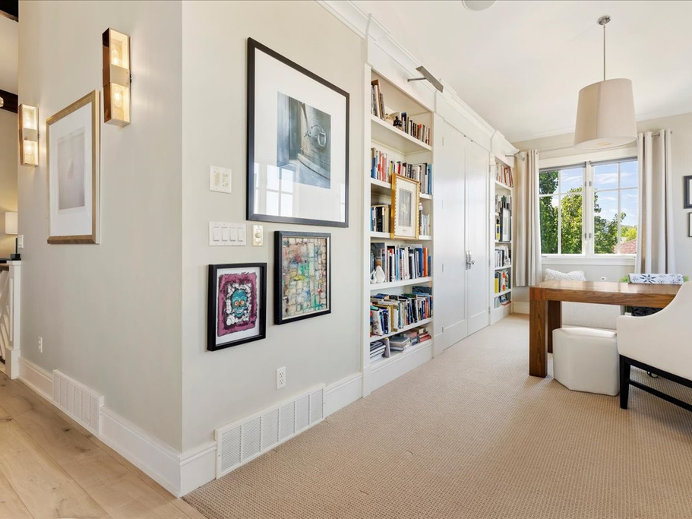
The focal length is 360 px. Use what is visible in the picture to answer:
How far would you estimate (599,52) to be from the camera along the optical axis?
3510mm

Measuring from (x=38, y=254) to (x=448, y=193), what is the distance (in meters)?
3.63

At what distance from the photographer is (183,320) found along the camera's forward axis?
1.53 meters

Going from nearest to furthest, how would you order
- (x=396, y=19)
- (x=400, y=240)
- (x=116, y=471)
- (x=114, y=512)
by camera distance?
(x=114, y=512) < (x=116, y=471) < (x=396, y=19) < (x=400, y=240)

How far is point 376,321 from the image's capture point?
2826 millimetres

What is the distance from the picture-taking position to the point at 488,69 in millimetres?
3764

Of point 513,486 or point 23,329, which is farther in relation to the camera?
point 23,329

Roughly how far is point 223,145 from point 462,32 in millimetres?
2520

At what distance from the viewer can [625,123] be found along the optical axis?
2.81 meters

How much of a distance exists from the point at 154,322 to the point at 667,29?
454cm

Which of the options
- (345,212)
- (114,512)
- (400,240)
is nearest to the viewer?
(114,512)

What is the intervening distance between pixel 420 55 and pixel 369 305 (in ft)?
8.07

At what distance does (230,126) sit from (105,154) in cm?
83

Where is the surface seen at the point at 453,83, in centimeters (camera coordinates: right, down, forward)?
(120, -198, 408)

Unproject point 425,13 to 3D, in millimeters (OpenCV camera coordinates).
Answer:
(612, -1896, 2795)

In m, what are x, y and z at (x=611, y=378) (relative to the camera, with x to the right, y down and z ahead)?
(1.93, 0.87, 2.69)

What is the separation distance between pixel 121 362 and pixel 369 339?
1585 millimetres

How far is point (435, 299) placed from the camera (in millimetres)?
3560

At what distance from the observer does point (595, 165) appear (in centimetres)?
551

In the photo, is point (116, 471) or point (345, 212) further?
point (345, 212)

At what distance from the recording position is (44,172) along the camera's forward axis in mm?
2515

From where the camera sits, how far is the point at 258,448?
1836 mm

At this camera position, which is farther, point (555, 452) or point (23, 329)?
point (23, 329)
